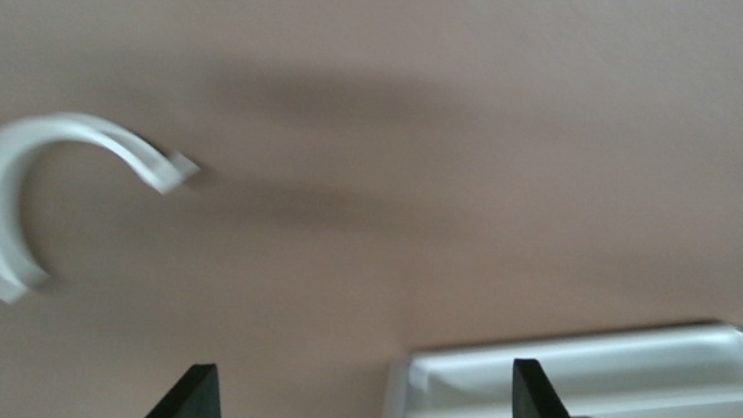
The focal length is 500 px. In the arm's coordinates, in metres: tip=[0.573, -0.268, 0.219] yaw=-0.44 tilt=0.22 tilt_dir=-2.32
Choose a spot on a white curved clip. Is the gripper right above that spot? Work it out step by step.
White curved clip: at (12, 148)
Spot straight below the gripper: (404, 180)
Offset right in the image ≈ -0.295 m
Offset up in the image ≈ 0.031 m
Image right, in the arm's axes = (cos(yaw), sin(yaw)) = (cos(-0.44), sin(-0.44)) = (0.905, -0.426)
Image up, in the arm's axes = (-sin(yaw), cos(yaw)) = (0.426, 0.905)
Move = offset right · image right + offset up · image up = -0.295 · (0.905, -0.426) + 0.031 · (0.426, 0.905) = (-0.254, 0.154) m
Goal = tip + move = (0.573, -0.268) + (-0.254, 0.154) = (0.319, -0.114) m
Distance to move = √((-0.254)² + 0.154²) = 0.297 m
Lined up (within 0.02 m)? 0.297 ≥ 0.02, so no
